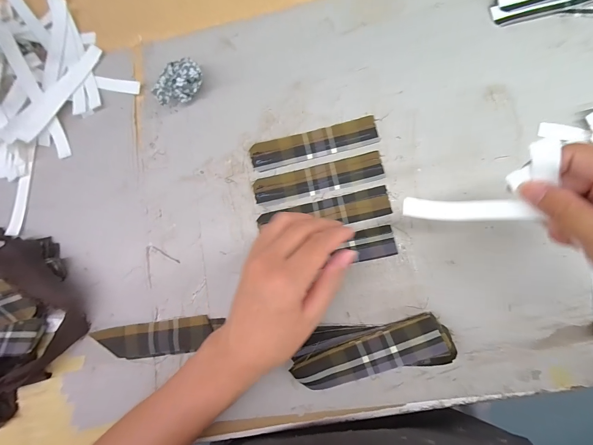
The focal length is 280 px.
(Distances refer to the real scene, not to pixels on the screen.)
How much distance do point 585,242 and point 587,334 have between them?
0.496ft

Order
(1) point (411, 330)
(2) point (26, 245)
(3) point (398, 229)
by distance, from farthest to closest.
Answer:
(2) point (26, 245)
(3) point (398, 229)
(1) point (411, 330)

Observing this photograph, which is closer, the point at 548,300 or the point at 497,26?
the point at 548,300

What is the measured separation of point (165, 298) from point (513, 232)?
36.6cm

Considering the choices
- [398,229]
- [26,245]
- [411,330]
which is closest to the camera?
[411,330]

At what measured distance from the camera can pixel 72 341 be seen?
0.303m

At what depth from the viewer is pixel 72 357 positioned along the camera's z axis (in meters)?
0.307

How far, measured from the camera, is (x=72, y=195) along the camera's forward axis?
0.334m

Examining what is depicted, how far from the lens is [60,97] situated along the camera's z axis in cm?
33.8

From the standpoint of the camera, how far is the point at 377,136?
0.306 metres

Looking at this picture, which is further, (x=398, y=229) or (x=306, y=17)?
(x=306, y=17)

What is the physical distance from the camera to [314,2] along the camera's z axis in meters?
0.335

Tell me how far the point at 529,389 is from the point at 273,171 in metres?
0.325

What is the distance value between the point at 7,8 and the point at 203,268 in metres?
0.421

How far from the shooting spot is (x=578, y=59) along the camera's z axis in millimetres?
293

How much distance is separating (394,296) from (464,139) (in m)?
0.181

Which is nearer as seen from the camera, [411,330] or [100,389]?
[411,330]

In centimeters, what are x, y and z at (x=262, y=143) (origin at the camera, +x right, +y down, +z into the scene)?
(-3.8, -8.9, 31.3)

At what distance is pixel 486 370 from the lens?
0.266 metres

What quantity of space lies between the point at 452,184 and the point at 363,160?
0.310 feet

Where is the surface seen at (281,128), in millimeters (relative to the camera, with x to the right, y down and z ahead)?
(-17, -107, 316)

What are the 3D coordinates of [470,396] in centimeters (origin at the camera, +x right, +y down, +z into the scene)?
(16.5, 16.4, 26.4)

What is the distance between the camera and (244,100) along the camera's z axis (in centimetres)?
32.7
